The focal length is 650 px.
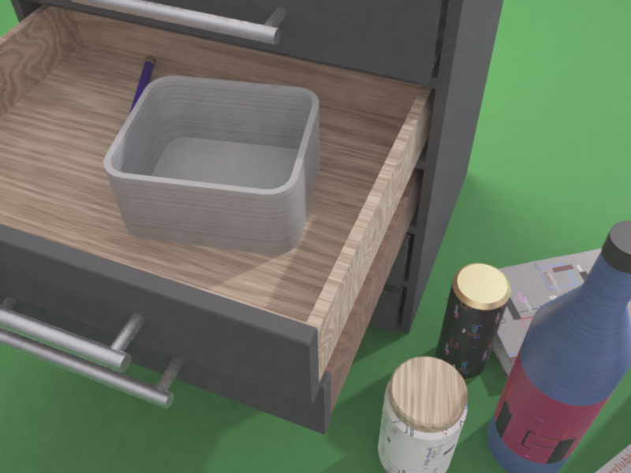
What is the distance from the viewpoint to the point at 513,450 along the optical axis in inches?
23.00

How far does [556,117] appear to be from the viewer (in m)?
0.962

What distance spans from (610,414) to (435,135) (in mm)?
357

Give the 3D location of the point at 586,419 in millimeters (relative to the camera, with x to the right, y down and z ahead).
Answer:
(216, 146, 518)

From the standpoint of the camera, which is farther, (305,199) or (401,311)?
(401,311)

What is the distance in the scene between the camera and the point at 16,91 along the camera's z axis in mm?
586

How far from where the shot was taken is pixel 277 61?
574mm

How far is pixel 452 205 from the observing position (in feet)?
2.624

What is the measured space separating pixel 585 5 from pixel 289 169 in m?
0.901

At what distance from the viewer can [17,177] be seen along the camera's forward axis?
52.4cm

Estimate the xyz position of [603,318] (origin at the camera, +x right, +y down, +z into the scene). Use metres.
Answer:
(0.198, 0.057, 0.447)

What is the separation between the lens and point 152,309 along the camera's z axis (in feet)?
1.239

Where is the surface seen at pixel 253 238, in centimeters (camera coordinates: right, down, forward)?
(-4.3, 0.1, 45.5)

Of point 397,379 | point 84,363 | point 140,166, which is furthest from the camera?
point 397,379

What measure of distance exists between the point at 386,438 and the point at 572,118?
0.611m

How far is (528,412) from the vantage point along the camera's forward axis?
53.3 cm

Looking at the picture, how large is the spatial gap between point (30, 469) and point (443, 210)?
1.608 feet

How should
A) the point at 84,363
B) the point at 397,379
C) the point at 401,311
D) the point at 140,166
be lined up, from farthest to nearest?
the point at 401,311 > the point at 397,379 > the point at 140,166 > the point at 84,363

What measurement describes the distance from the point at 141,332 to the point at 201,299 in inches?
2.80

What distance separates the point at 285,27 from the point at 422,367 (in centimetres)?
29.4

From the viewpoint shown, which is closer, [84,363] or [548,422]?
[84,363]

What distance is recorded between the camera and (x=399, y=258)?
614 mm
